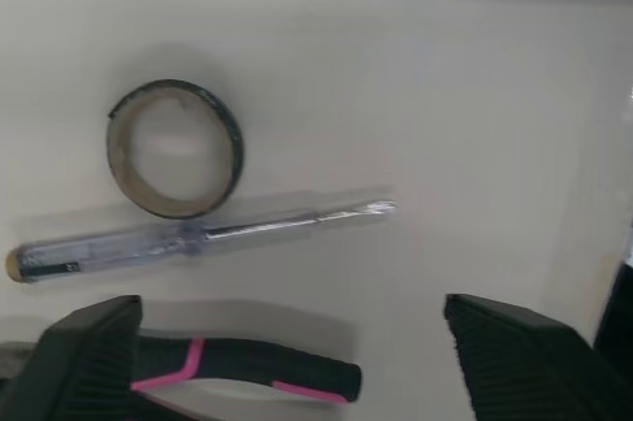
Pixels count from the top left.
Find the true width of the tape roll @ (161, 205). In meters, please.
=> 0.043 meters, roughly.
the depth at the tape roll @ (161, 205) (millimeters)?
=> I'd estimate 163 millimeters.
